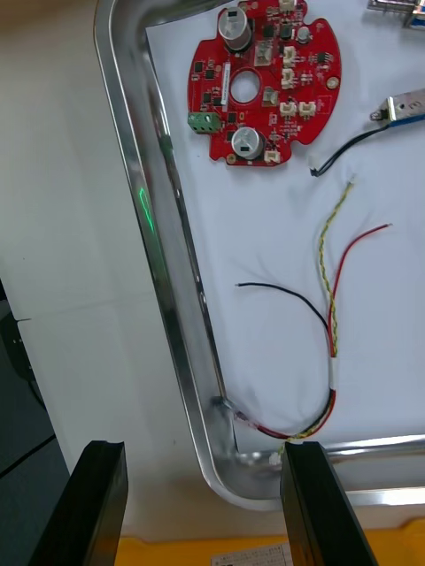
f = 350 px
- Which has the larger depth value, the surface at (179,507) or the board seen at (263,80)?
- the surface at (179,507)
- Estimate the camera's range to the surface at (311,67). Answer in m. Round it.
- 0.19m
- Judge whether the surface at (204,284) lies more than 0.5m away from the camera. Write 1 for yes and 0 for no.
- 0
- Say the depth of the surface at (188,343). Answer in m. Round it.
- 0.22m
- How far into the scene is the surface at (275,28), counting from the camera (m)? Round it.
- 0.19m
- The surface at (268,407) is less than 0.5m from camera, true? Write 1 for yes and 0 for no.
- 1
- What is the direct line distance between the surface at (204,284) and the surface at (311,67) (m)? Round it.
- 0.14m
